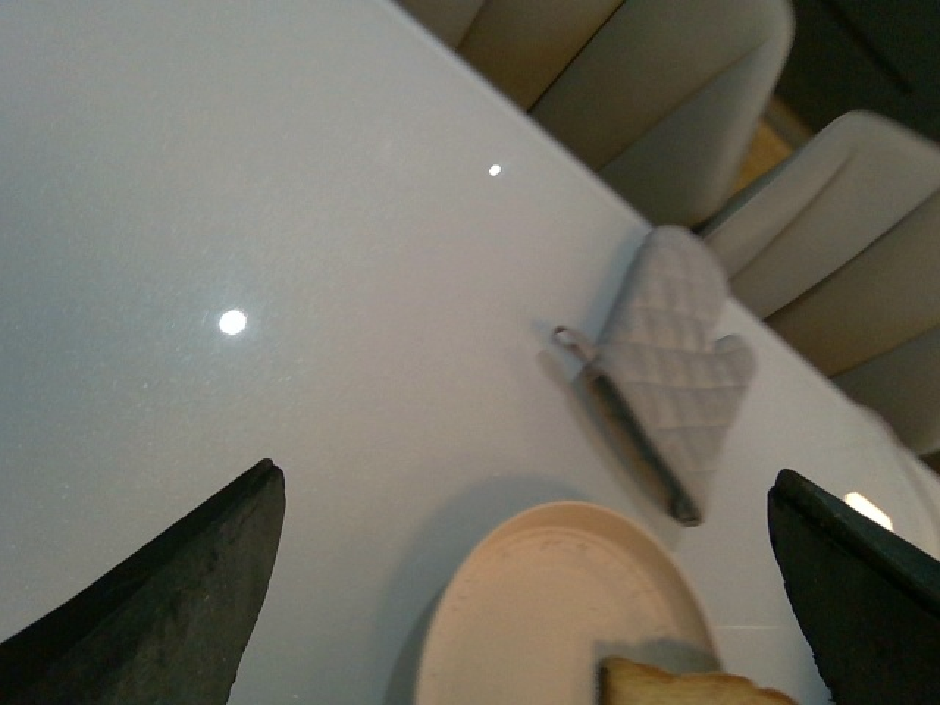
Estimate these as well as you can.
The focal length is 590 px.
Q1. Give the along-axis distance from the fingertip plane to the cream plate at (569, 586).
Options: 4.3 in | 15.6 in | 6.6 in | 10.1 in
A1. 6.6 in

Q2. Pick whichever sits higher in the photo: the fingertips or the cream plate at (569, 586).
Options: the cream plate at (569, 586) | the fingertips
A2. the fingertips

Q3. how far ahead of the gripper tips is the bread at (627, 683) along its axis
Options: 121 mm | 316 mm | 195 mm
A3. 121 mm

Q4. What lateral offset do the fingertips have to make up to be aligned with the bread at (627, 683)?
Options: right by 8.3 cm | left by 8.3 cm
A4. right by 8.3 cm

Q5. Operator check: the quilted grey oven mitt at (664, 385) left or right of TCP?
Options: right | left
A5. right

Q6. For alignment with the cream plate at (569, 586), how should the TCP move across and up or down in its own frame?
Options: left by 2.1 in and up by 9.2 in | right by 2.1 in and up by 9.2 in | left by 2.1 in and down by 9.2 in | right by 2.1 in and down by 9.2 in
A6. right by 2.1 in and down by 9.2 in

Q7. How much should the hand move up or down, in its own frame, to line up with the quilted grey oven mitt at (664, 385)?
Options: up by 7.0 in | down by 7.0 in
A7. down by 7.0 in

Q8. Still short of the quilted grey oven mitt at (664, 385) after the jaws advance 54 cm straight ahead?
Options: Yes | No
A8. No

